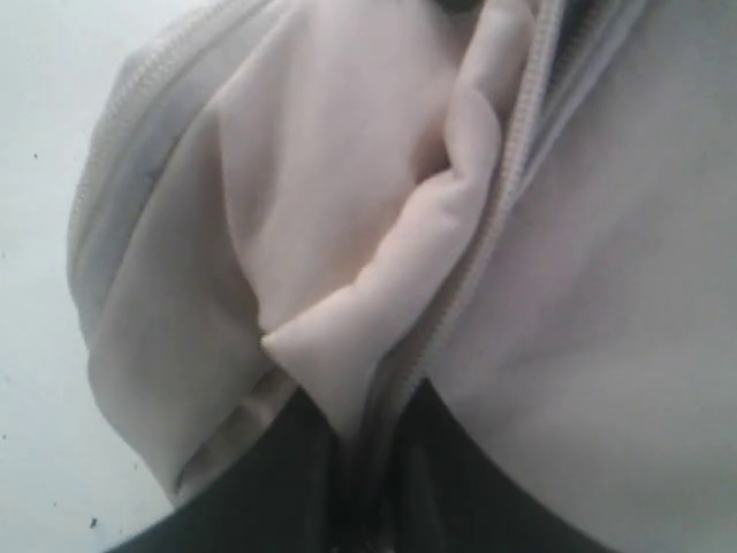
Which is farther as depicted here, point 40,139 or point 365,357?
point 40,139

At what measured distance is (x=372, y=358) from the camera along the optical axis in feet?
0.302

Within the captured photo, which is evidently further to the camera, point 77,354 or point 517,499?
point 77,354

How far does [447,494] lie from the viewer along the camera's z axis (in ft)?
0.231

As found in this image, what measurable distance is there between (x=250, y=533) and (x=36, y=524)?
0.192 metres

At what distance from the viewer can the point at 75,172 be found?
24.0 centimetres

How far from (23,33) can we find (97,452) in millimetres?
185

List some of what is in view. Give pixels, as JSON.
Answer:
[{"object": "grey zipper", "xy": [498, 230]}]

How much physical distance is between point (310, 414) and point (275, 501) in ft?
0.083

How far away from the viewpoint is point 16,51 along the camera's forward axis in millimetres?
253

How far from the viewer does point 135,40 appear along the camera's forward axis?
259 millimetres

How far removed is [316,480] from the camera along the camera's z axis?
7.3 cm

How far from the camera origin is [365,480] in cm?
9.3

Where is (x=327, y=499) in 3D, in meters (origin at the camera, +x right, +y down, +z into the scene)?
(-0.005, 0.030, 0.069)

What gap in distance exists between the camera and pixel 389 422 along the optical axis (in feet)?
0.296

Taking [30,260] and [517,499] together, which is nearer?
[517,499]

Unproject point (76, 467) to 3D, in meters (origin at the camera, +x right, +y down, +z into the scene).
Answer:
(-0.107, 0.079, 0.210)
